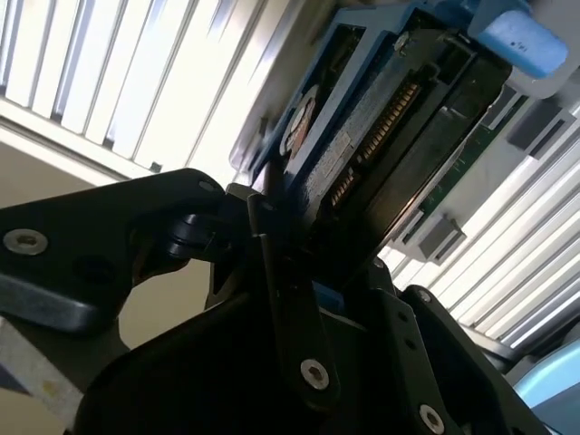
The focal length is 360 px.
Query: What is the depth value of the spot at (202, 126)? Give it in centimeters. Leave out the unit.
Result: 27.4
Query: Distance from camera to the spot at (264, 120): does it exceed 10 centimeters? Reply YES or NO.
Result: YES
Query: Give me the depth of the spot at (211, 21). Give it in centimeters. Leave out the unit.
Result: 23.8
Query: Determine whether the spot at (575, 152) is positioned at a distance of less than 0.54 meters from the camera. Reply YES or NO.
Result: YES
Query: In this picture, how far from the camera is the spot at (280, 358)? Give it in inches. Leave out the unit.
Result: 2.6
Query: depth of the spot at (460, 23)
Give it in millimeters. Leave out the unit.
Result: 98
